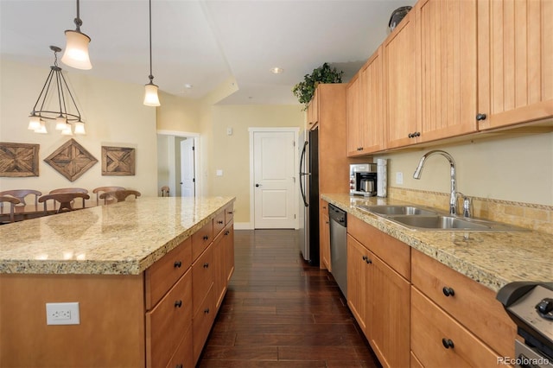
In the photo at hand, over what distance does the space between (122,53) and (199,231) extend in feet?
10.6

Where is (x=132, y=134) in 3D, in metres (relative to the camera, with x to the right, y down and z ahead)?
(-2.60, -0.90, 4.42)

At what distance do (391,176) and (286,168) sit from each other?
2.73m

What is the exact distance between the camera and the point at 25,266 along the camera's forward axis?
75 cm

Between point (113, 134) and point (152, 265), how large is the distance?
4355mm

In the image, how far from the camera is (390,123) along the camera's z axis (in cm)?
190

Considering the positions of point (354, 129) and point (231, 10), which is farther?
point (354, 129)

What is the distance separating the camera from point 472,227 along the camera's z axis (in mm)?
1254

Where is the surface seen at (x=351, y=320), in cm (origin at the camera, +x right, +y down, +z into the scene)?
(58, 106, 190)

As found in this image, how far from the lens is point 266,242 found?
4066mm

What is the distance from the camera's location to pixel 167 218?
1.44 meters

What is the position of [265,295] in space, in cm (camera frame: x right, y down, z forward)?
(-10, 104, 229)

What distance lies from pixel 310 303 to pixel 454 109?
5.88ft

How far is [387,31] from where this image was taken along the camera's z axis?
2.28 m

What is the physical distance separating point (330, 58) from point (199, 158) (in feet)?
11.3

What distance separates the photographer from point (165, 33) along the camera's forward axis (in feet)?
9.24

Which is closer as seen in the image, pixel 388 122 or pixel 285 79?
pixel 388 122

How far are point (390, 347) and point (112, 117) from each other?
497 cm

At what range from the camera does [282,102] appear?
4816 millimetres

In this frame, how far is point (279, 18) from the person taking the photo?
2.18 metres

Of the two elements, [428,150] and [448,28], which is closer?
[448,28]

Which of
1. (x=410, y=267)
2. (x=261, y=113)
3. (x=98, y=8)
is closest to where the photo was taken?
(x=410, y=267)

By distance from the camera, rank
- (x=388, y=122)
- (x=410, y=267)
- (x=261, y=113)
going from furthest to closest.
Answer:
(x=261, y=113) → (x=388, y=122) → (x=410, y=267)
